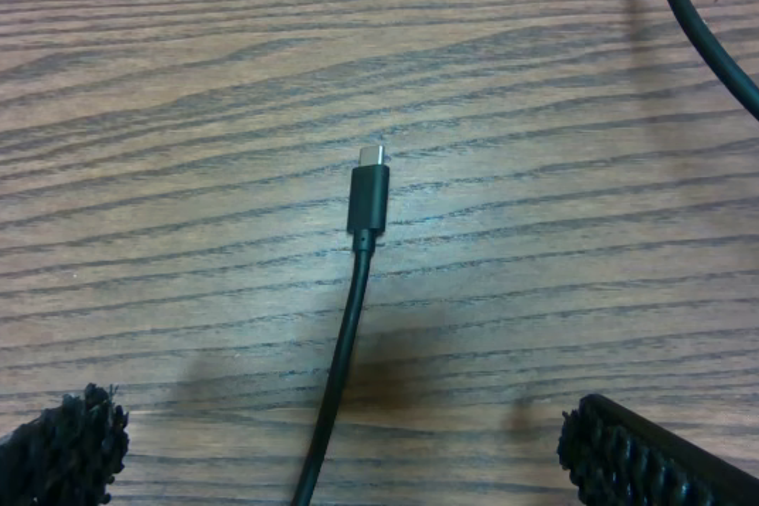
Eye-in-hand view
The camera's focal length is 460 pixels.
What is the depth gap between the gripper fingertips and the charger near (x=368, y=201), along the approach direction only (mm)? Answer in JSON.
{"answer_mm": 60}
